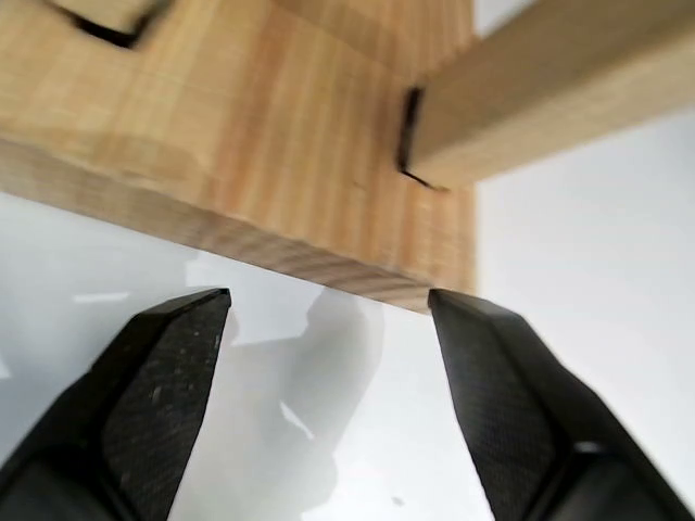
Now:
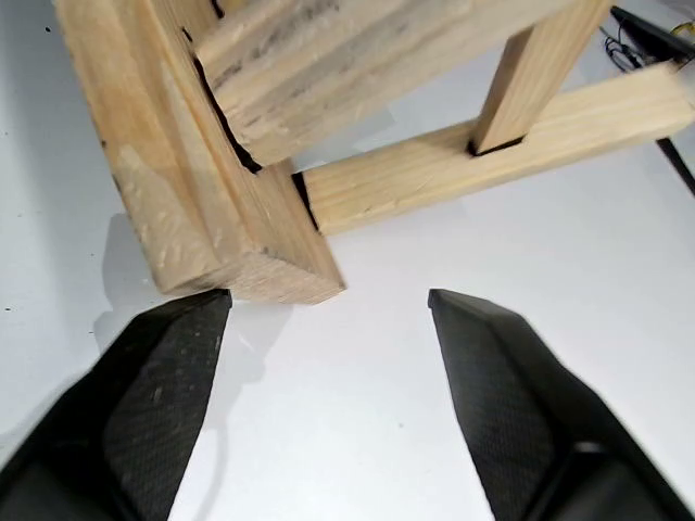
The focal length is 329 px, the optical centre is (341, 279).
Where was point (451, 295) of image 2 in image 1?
on the gripper
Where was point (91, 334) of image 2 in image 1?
out of view
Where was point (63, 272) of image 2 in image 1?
out of view
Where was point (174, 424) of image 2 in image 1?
on the gripper
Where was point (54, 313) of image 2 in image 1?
out of view
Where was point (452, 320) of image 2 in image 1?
on the gripper
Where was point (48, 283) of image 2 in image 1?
out of view
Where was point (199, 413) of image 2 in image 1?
on the gripper
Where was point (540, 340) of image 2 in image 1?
on the gripper
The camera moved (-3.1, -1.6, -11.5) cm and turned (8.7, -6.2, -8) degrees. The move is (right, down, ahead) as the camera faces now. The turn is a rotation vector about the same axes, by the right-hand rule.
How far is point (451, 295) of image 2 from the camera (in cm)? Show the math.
In image 1: it moves with the camera, so can't triangulate
Depth by eye ≈ 9.5 cm
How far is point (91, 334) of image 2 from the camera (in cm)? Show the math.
In image 1: out of view, so can't triangulate
Depth by eye ≈ 15.4 cm
